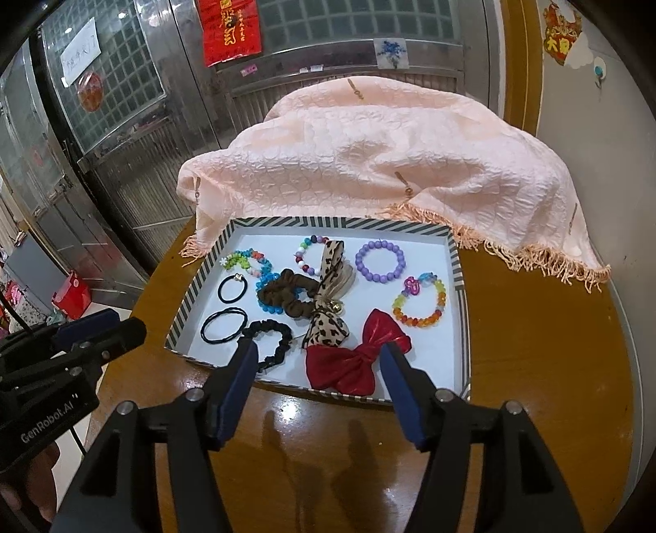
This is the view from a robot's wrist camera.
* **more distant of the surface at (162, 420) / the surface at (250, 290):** The surface at (250, 290)
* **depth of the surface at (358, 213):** 39 cm
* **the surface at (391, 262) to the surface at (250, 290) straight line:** 19 cm
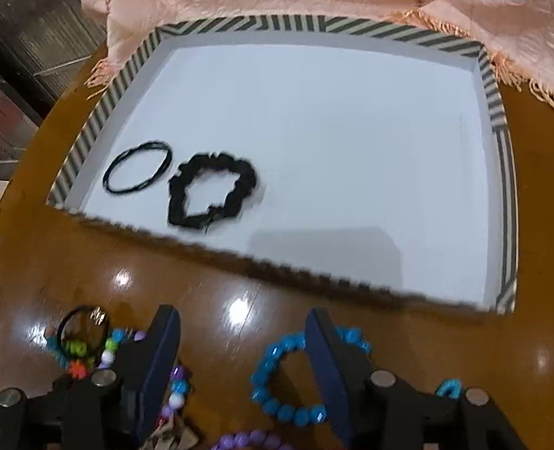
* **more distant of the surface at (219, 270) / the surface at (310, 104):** The surface at (310, 104)
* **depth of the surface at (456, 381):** 15 cm
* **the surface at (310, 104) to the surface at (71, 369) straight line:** 27 cm
